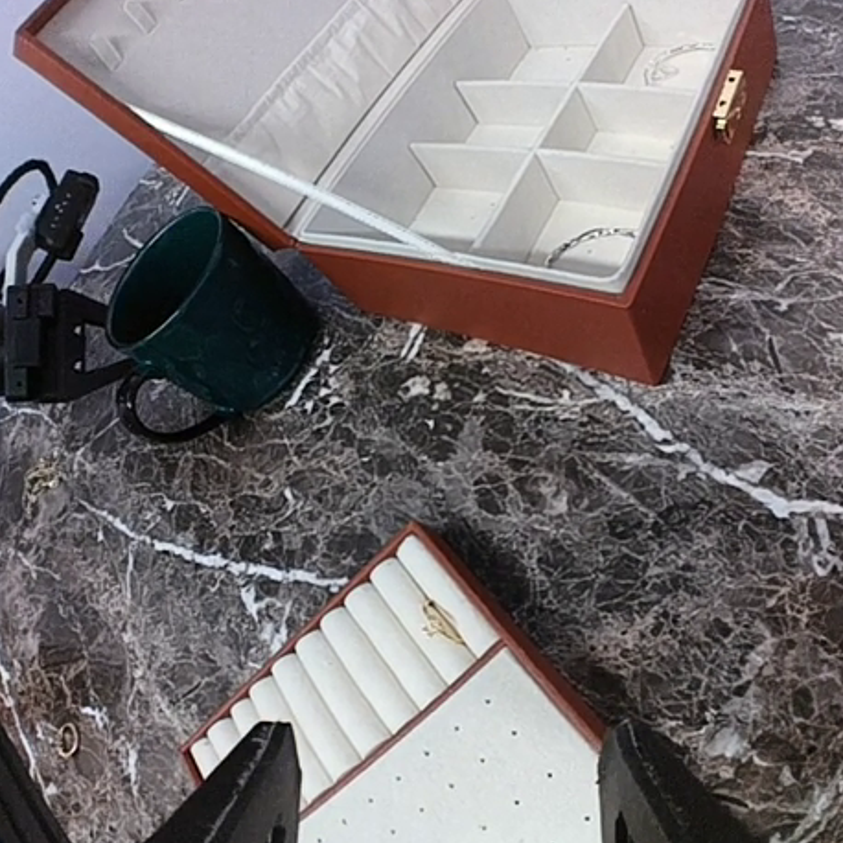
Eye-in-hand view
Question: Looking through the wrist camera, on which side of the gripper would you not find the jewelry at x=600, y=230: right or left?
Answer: left

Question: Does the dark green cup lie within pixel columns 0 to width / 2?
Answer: yes

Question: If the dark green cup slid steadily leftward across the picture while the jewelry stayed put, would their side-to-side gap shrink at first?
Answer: no

